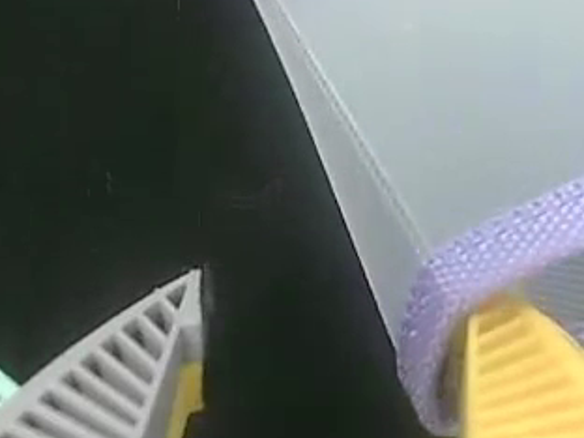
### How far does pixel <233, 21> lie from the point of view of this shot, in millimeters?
269

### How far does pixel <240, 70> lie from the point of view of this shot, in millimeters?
259

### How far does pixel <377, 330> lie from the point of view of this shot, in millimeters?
219

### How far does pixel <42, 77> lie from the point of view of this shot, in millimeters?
250

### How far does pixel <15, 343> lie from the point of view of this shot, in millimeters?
208

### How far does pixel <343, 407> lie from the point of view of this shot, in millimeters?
208

